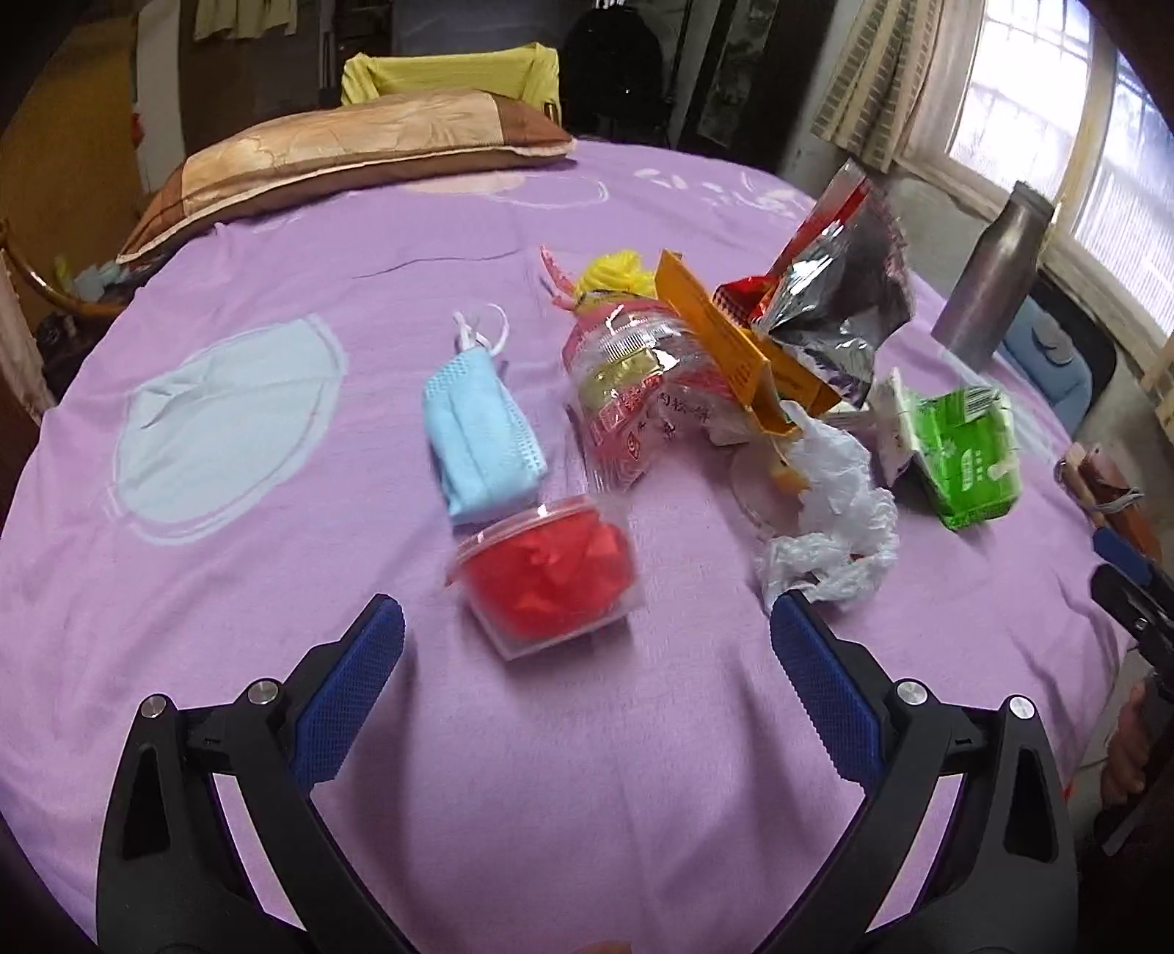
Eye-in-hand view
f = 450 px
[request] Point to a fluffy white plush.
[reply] not in view
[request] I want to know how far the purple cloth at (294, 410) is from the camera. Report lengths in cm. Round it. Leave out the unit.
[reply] 18
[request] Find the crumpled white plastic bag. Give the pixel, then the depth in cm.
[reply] (837, 513), 13 cm
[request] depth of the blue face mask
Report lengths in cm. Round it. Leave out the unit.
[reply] 15
